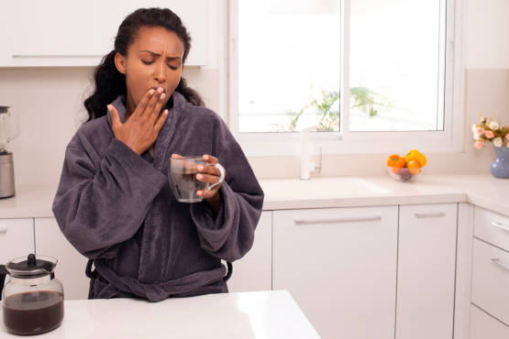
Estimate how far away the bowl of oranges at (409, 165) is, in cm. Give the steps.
Endpoints: (386, 163), (427, 163)
Physical span: about 21.0 cm
Span in pixels = 427 - 386 = 41 px
Focal length: about 520 px
Depth = focal length * physical span / span in pixels = 520 * 21.0 / 41 = 266.3 cm
